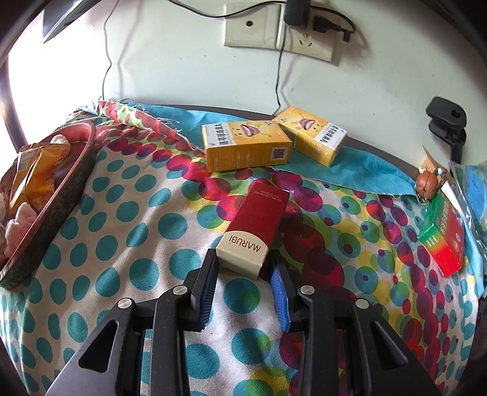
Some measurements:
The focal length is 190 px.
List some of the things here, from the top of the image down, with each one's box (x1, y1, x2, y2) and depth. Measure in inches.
1. yellow box: [273, 107, 347, 167], 7.4 in
2. yellow box: [202, 121, 292, 172], 6.5 in

